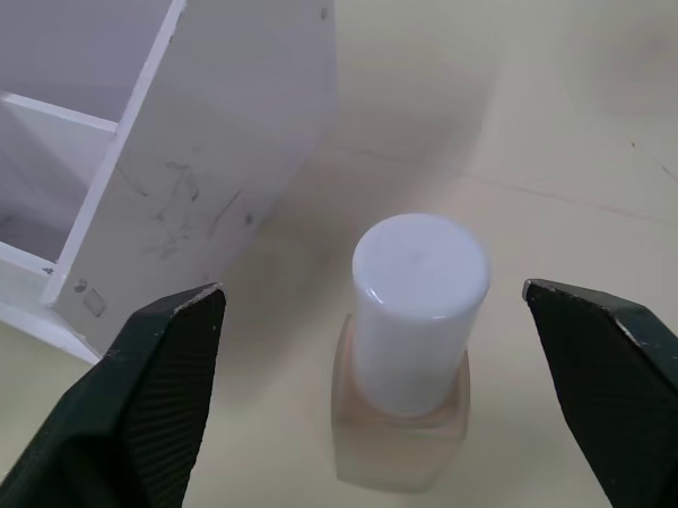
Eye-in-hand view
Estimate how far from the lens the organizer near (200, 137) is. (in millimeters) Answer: 157mm.
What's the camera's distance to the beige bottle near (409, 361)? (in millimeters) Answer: 83mm.
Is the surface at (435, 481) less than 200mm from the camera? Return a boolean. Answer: True
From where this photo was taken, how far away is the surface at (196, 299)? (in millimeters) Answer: 85mm.
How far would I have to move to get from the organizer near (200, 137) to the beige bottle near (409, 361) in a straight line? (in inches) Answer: 4.5in.
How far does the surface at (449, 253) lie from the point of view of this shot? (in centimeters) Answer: 7.8cm.
